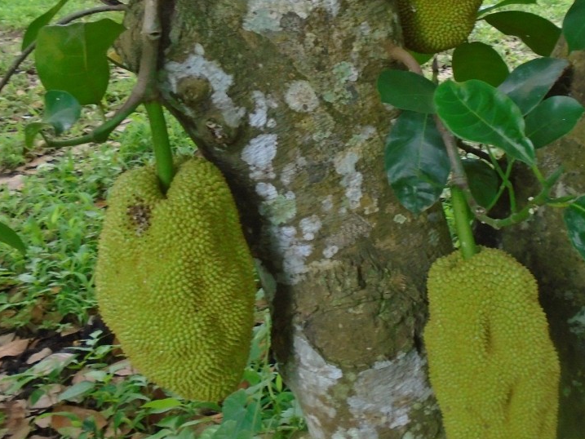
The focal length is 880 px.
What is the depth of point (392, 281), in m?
1.165
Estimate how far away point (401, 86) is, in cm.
103.5
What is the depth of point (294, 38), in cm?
105.6
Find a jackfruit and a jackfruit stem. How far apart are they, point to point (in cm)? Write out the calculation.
Jackfruit: pixel (178, 279), depth ≈ 102.7 cm
Jackfruit stem: pixel (160, 144), depth ≈ 105.5 cm
Offset across the image ≈ 16.1 cm
Depth offset = 105.5 − 102.7 = 2.8 cm
Total distance = √(offset across the image² + depth offset²) = √(16.1² + 2.8²) = 16.3 cm
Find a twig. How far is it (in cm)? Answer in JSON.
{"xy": [146, 42], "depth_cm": 95.2}
